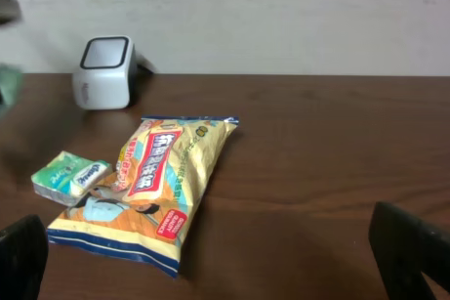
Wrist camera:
Query: tool tip to the snack bag near (127, 222), distance please
(in centimetres) Leave out the unit.
Result: 17.6
